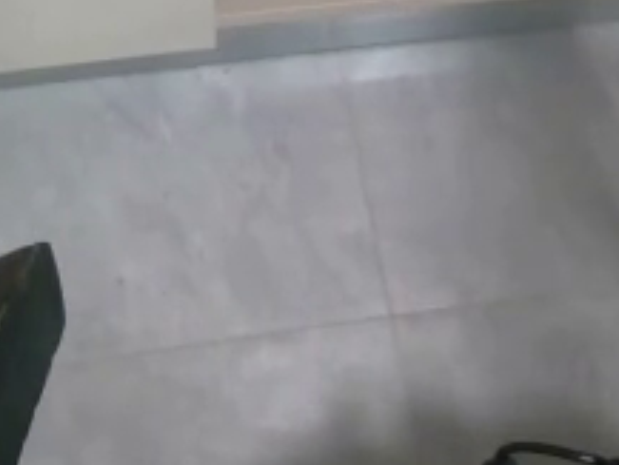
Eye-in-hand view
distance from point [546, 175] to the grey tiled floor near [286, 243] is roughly 26 cm
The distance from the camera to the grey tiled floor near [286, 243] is 84 cm.
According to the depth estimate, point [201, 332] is 81 cm from the camera.
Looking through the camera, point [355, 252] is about 84 cm away.
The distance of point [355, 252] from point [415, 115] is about 15 cm.
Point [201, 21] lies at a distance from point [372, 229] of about 24 cm.
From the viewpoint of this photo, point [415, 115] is 90 cm away.
